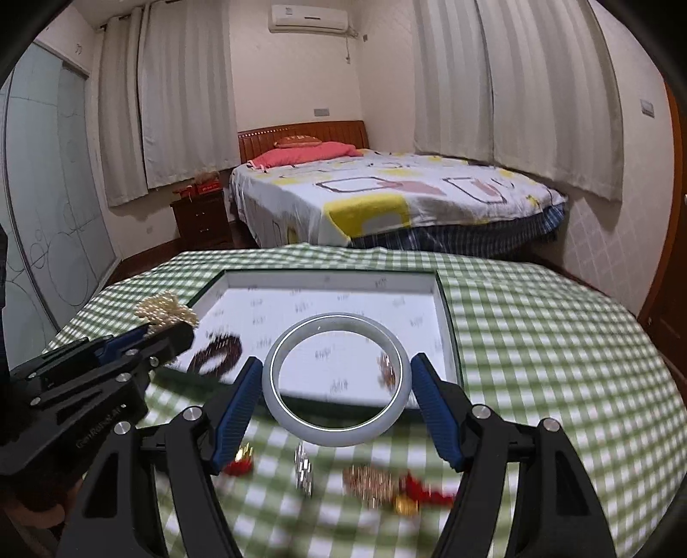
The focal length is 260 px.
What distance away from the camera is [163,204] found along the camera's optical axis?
2012 mm

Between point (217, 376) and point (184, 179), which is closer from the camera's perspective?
point (217, 376)

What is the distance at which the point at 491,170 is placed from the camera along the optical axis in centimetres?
121.8

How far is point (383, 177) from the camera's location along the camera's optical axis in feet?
2.861

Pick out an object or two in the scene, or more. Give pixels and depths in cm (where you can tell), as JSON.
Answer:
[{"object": "red ornament", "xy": [238, 465]}, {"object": "red cord", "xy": [424, 493]}, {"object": "tray", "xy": [450, 334], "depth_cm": 24.5}, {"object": "silver brooch", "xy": [304, 469], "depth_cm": 16.8}, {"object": "pale white bangle", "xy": [336, 425]}, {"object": "green checked tablecloth", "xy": [558, 343], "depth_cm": 24.2}]

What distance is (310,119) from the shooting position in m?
2.313

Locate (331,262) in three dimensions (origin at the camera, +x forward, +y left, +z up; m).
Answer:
(0.493, 0.006, 0.060)

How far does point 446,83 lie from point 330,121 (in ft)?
4.678

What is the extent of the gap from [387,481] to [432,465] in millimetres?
39

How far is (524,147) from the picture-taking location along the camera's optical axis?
3.501ft

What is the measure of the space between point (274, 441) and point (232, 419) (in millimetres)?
145

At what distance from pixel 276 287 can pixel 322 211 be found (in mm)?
235

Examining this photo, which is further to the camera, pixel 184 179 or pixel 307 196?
pixel 184 179

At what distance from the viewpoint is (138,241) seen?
204.0cm

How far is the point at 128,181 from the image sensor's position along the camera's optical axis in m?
1.662

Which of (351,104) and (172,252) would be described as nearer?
(172,252)

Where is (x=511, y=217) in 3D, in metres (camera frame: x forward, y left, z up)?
(0.821, -0.682, 0.299)

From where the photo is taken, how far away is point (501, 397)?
20.4cm
